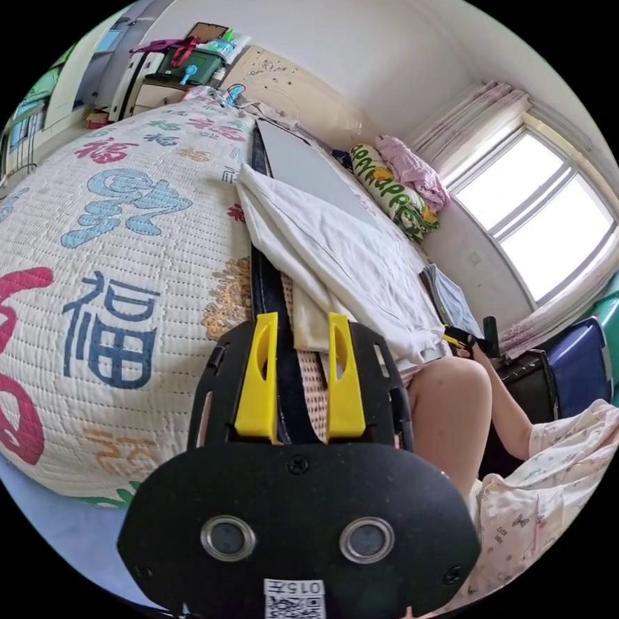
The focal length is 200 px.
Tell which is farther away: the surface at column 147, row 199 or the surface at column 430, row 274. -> surface at column 430, row 274
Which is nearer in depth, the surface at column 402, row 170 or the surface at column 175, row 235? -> surface at column 175, row 235
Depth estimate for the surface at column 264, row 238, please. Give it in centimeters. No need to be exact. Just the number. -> 35
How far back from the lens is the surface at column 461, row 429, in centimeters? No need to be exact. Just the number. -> 28
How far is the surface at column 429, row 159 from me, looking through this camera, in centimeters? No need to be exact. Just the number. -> 209
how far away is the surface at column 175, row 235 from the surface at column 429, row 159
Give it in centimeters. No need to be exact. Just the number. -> 344
